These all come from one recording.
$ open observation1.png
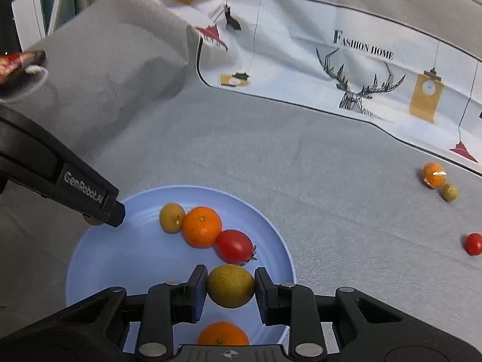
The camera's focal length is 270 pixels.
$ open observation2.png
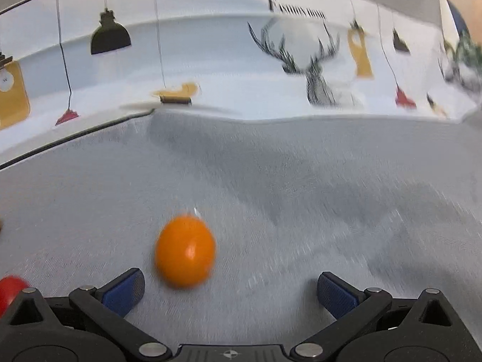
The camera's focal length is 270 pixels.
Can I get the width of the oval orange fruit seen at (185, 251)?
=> Roughly 1.3 inches.
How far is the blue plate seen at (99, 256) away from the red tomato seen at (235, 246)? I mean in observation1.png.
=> It comes to 5.1 inches.
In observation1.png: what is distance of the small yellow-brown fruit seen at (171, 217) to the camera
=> Close to 9.7 inches.
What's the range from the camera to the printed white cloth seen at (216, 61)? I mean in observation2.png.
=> It's 13.3 inches away.
